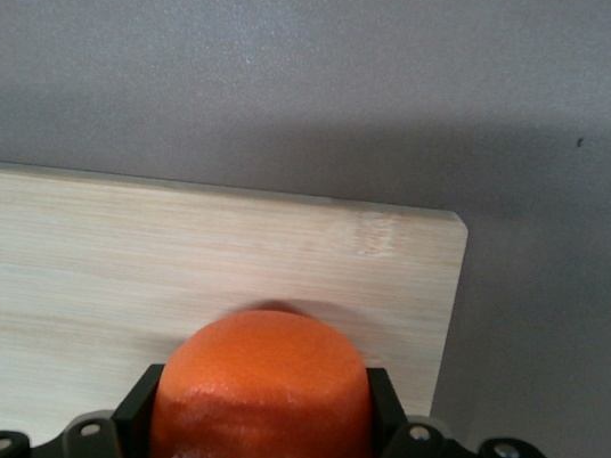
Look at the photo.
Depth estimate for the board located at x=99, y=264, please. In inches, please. 6.6 inches
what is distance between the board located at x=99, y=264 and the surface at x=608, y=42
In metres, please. 0.194 metres
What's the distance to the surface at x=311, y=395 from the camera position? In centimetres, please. 12.0 centimetres
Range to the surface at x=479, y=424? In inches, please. 7.4 inches
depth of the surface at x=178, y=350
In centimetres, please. 13.8 centimetres
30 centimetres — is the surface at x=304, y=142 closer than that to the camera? yes
